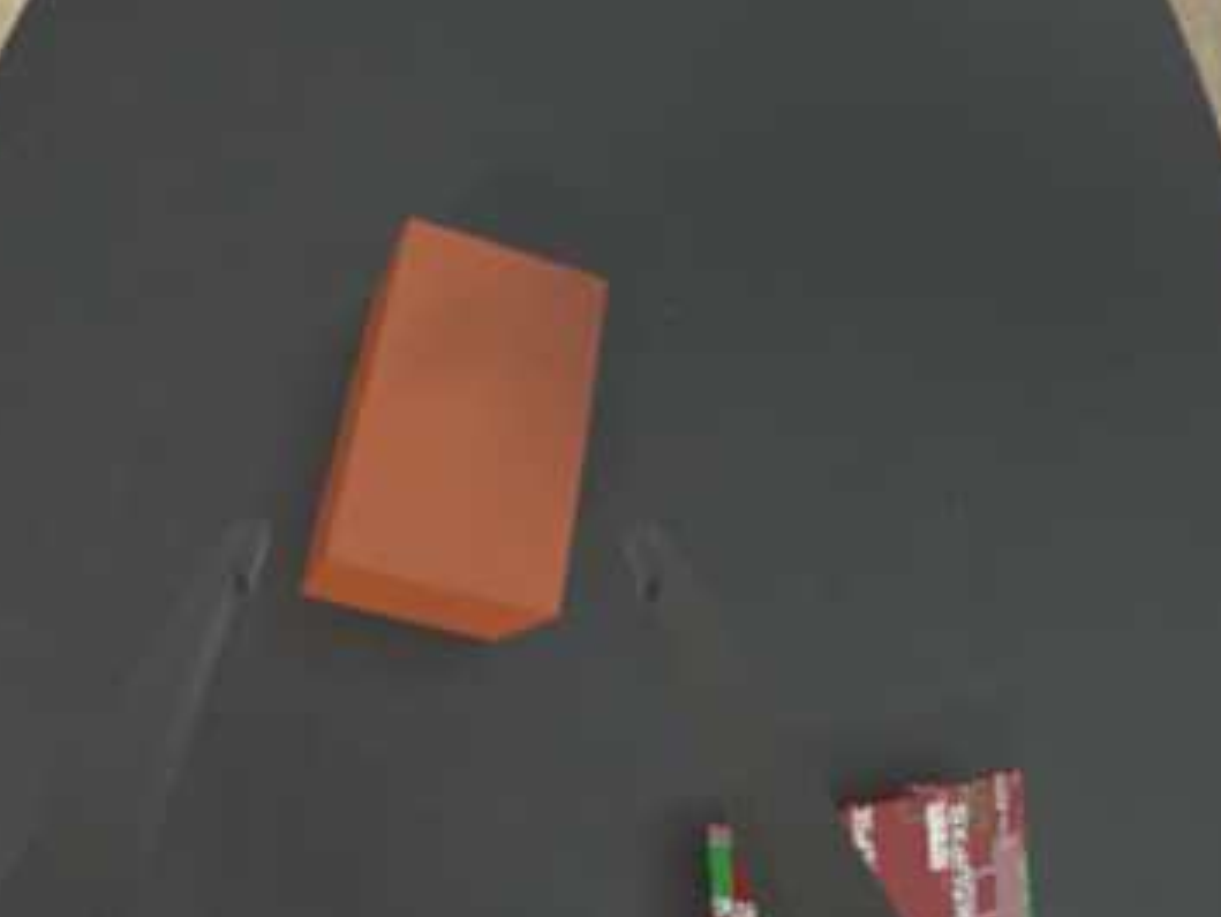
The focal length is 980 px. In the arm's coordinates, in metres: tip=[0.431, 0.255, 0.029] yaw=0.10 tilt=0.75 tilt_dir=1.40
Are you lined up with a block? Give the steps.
Block: pixel (461, 437)
Where the gripper would land if it went straight down: (348, 619)
Gap right in the image ≈ 0.018 m
Gap up in the image ≈ 0.037 m
Image right, in the arm's axes = (cos(yaw), sin(yaw)) = (cos(0.10), sin(0.10)) = (0.995, 0.100)
Image up, in the arm's axes = (-sin(yaw), cos(yaw)) = (-0.100, 0.995)
Move = gap right * image right + gap up * image up = 0.018 * (0.995, 0.100) + 0.037 * (-0.100, 0.995) = (0.014, 0.039) m
New position = tip + move = (0.431, 0.255) + (0.014, 0.039) = (0.445, 0.294) m
Length of the move = sqrt(0.014^2 + 0.039^2) = 0.041 m
Lined up (within 0.02 m)? 0.041 >= 0.02, so no
